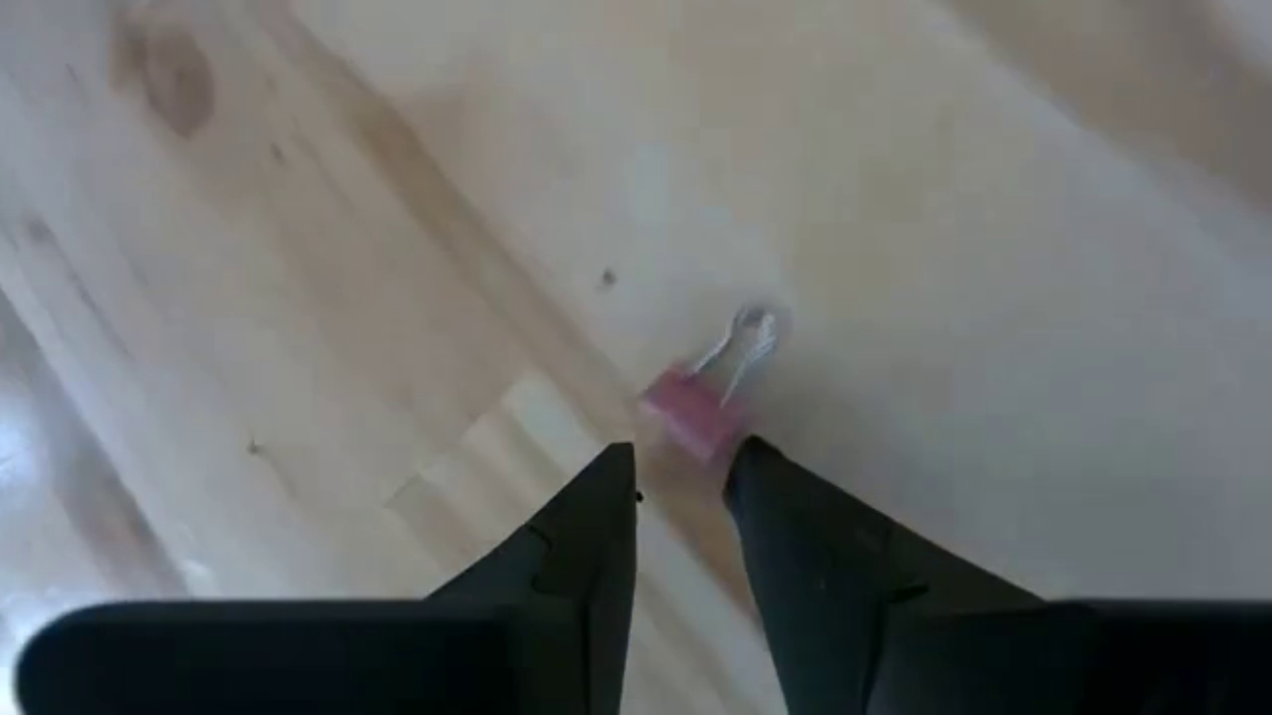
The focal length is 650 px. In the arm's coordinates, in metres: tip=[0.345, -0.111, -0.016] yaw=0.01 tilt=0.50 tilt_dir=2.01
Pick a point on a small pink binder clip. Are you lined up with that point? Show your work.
Small pink binder clip: pixel (688, 414)
Where the gripper would land: (700, 475)
Error right in the image: about -0.001 m
Error up in the image: about 0.010 m
Image right, in the arm's axes = (cos(yaw), sin(yaw)) = (cos(0.01), sin(0.01)) = (1.000, 0.010)
Image up, in the arm's axes = (-sin(yaw), cos(yaw)) = (-0.010, 1.000)
Move = error right * image right + error up * image up = -0.001 * (1.000, 0.010) + 0.010 * (-0.010, 1.000) = (-0.001, 0.010) m
Goal = tip + move = (0.345, -0.111) + (-0.001, 0.010) = (0.344, -0.101) m
Distance to move = sqrt((-0.001)^2 + 0.010^2) = 0.010 m
Lined up (within 0.02 m)? 0.010 < 0.02, so yes
